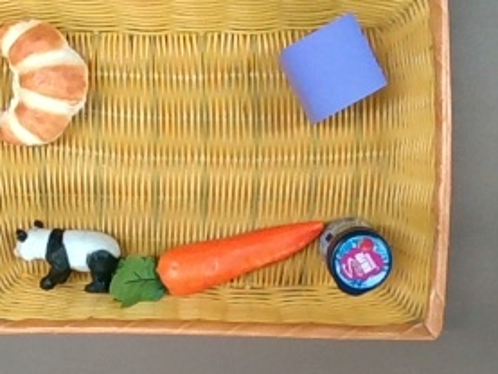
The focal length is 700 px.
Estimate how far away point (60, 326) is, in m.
0.564
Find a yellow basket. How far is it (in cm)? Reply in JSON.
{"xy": [193, 144], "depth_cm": 59.9}
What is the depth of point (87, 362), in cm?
63.6
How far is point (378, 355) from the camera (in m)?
0.627
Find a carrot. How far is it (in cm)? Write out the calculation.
Pixel: (196, 267)
Endpoints: (158, 276), (317, 237)
Span in the image = sqrt((317 - 158)**2 + (276 - 237)**2) = 164 px
Physical span ~ 13.7 cm
Depth = focal length * physical span / span in the image = 700 * 13.7 / 164 = 58.5 cm
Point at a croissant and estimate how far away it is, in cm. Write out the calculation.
Pixel: (49, 72)
Endpoints: (38, 20), (38, 144)
Span in the image = 144 - 20 = 124 px
Physical span ~ 9.8 cm
Depth = focal length * physical span / span in the image = 700 * 9.8 / 124 = 55.3 cm
